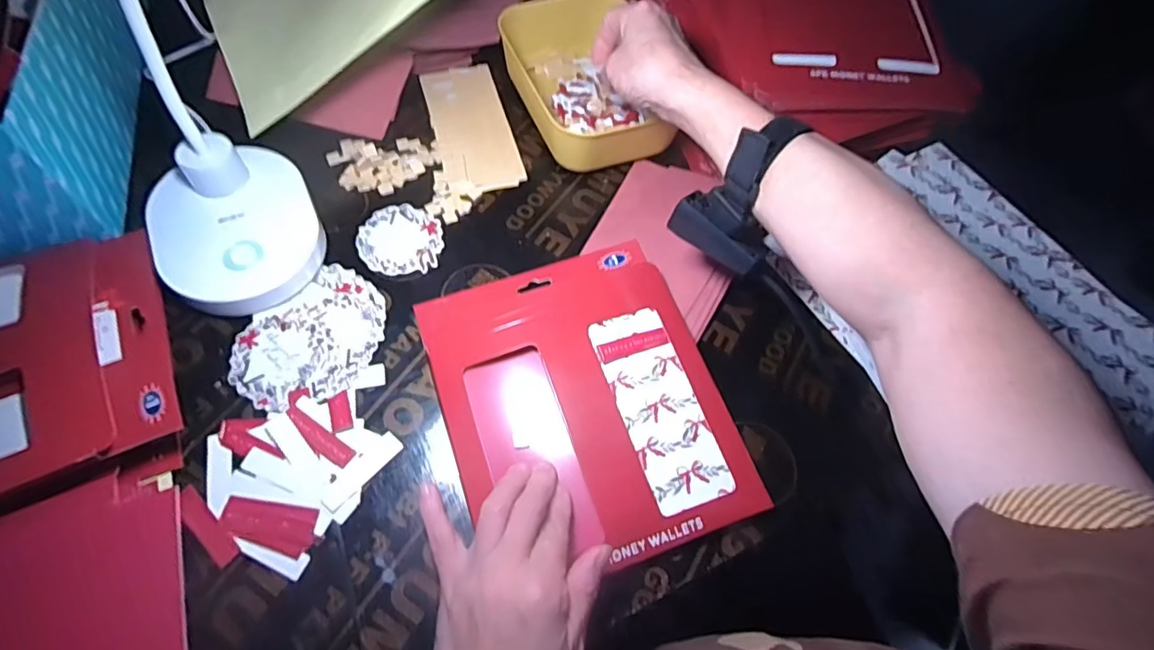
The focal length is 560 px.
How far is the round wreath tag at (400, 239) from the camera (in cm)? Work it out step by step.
Edge pixels: (354, 242), (444, 242)
Actual span ≈ 7.6 cm
Span in pixels = 444 - 354 = 90 px
Distance from the camera = focal length · actual span / span in pixels = 560 · 7.6 / 90 = 47.3 cm
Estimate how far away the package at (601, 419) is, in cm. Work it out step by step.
Edge pixels: (535, 269), (633, 565)
Actual span ≈ 22.7 cm
Span in pixels = √((633 - 535)² + (565 - 269)²) = 312 px
Distance from the camera = focal length · actual span / span in pixels = 560 · 22.7 / 312 = 40.7 cm
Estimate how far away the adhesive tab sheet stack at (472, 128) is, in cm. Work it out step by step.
Edge pixels: (453, 68), (491, 191)
Actual span ≈ 12.3 cm
Span in pixels = √((491 - 453)² + (191 - 68)²) = 129 px
Distance from the camera = focal length · actual span / span in pixels = 560 · 12.3 / 129 = 53.4 cm
